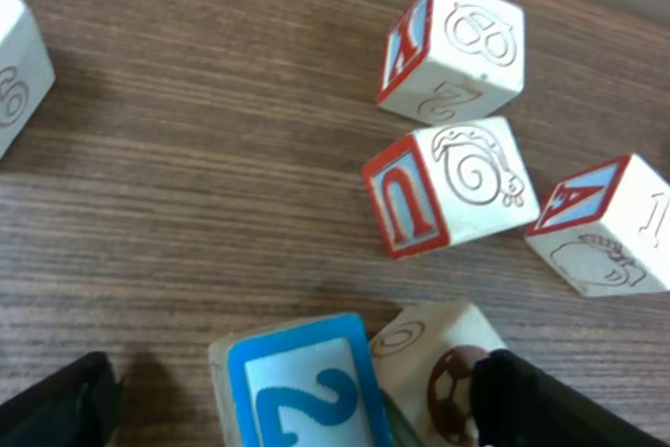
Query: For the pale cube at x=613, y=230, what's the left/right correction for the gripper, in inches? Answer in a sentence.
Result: Seen from the wrist camera, the pale cube at x=613, y=230 is offset from the fingertips by 3.5 inches to the right.
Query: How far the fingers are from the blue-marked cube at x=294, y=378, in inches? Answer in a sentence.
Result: Right now, the blue-marked cube at x=294, y=378 is 0.3 inches from the gripper tips.
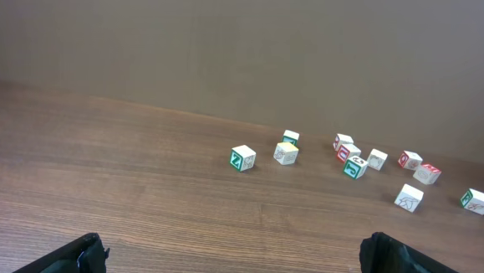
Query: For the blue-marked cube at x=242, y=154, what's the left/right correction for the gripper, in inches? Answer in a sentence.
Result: Seen from the wrist camera, the blue-marked cube at x=242, y=154 is offset from the fingertips by 0.4 inches to the right.
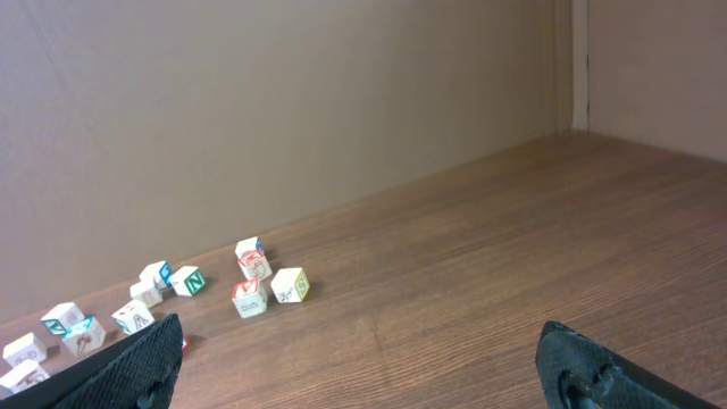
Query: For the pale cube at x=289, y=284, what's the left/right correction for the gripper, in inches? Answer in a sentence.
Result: Seen from the wrist camera, the pale cube at x=289, y=284 is offset from the fingertips by 3.3 inches to the left.
